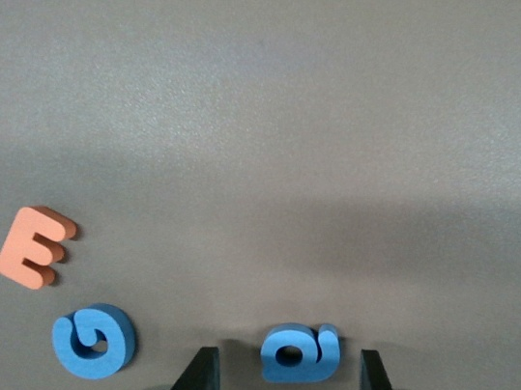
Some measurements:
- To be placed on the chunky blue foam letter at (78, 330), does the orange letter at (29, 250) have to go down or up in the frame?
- Down.
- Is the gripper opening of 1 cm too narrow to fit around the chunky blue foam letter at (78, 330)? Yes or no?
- Yes.
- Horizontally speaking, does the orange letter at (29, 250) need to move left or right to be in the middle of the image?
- Right.
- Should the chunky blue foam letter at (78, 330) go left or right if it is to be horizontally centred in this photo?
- Right.
